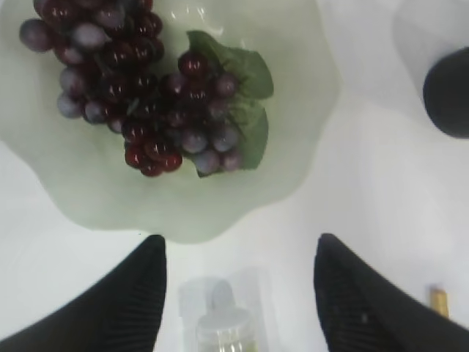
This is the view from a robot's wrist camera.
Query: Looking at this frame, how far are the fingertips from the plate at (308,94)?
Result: 17.5 cm
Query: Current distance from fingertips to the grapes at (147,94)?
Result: 14.8 cm
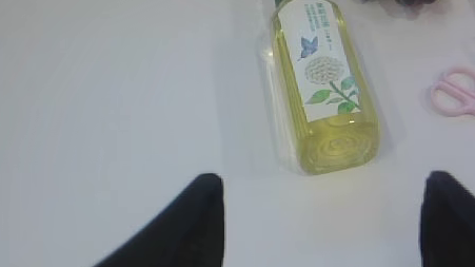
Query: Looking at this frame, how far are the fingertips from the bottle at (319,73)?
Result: 24.8 cm
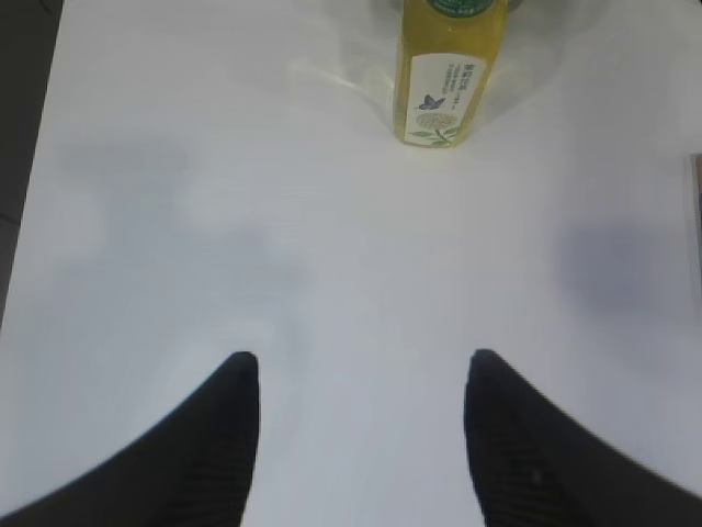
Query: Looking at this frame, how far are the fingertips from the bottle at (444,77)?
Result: 26.0 cm
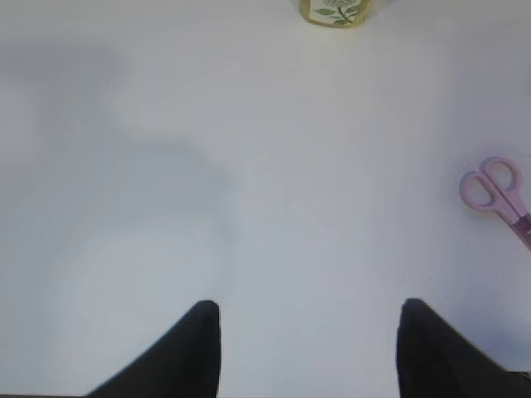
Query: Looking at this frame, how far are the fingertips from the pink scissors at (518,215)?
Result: 32.9 cm
